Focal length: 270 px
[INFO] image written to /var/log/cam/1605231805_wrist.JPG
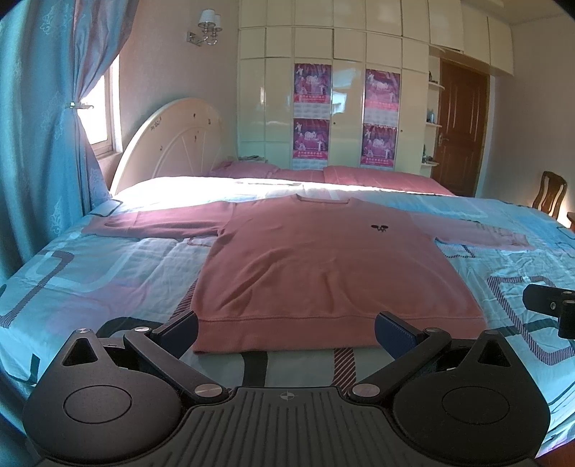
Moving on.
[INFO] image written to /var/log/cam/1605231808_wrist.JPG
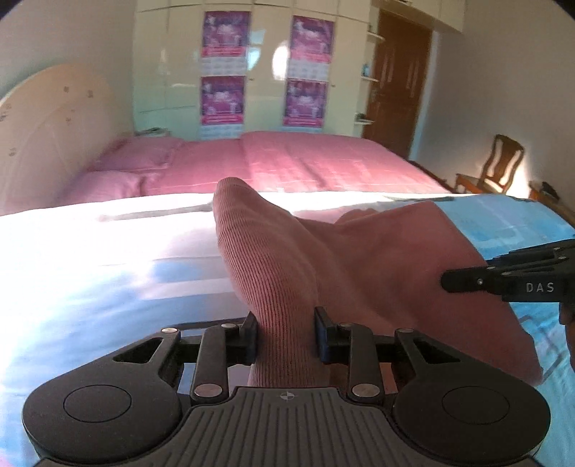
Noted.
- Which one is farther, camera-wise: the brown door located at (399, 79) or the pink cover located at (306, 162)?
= brown door
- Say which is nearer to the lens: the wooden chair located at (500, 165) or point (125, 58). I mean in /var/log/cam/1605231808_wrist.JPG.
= point (125, 58)
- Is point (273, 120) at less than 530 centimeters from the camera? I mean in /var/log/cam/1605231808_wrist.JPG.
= Yes
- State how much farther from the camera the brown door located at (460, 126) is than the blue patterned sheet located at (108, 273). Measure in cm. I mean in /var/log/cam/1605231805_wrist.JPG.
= 228
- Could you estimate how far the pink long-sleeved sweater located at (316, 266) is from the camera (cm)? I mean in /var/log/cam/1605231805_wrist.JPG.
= 52
